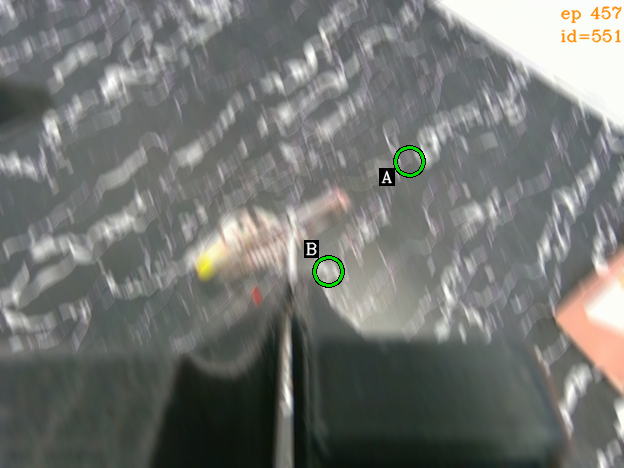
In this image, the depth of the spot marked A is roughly 40.9 centimetres.
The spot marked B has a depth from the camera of 36.4 centimetres.
